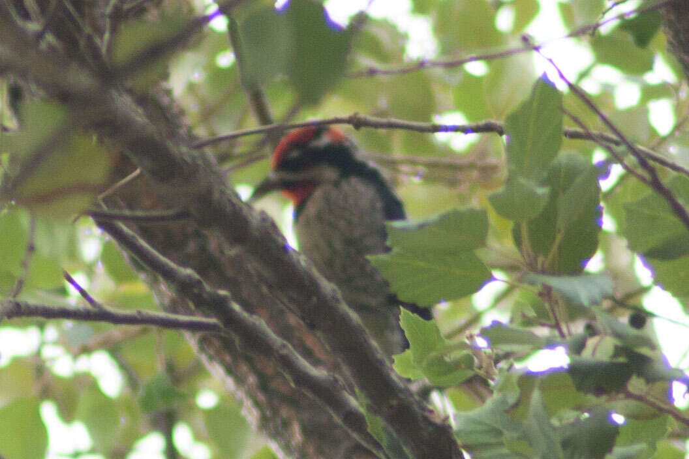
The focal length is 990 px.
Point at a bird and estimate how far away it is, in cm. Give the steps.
Pixel: (342, 223)
Edge pixels: (301, 128), (400, 351)
Size in pixels = sqrt((400 - 301)^2 + (351 - 128)^2) = 244 px
Physical size ≈ 11.0 cm
Distance from the camera = focal length * physical size / size in pixels = 990 * 11.0 / 244 = 44.6 cm
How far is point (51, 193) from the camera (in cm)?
18.3
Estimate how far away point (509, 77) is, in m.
0.35
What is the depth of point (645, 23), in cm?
25.8
